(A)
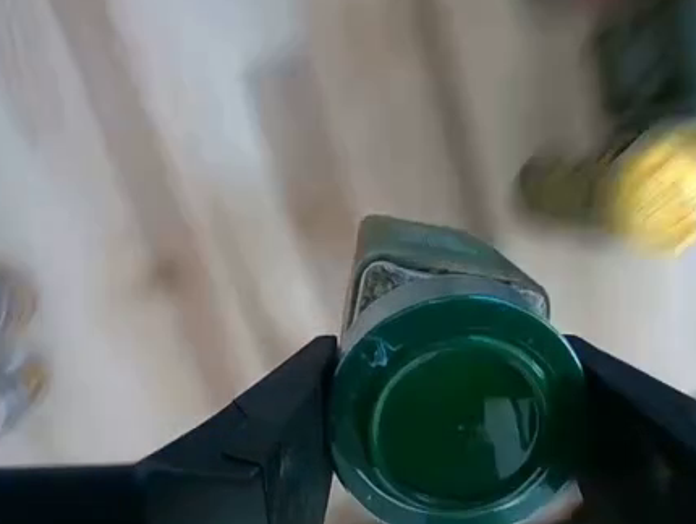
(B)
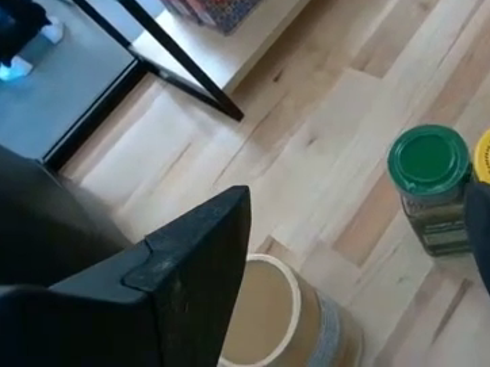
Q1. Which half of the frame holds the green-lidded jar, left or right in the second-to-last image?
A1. Right.

